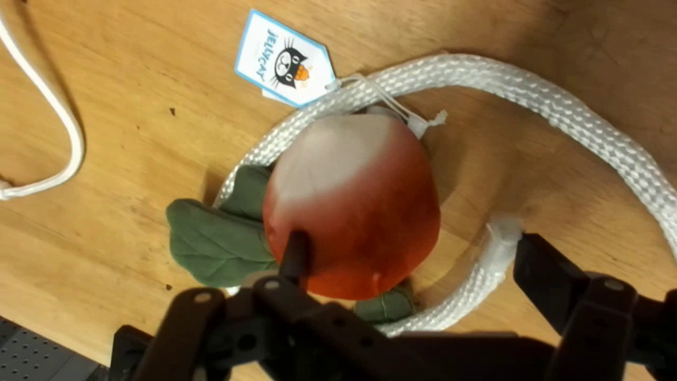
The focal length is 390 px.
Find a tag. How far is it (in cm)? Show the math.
Pixel: (283, 62)
Endpoints: (240, 42), (324, 87)
Size in pixels = √((324 - 240)² + (87 - 42)²) = 95 px
Physical size ≈ 4.7 cm
Depth = focal length · physical size / size in pixels = 390 · 4.7 / 95 = 19.3 cm
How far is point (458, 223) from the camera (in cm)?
21.1
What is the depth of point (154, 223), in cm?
26.6
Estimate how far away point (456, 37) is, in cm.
16.8
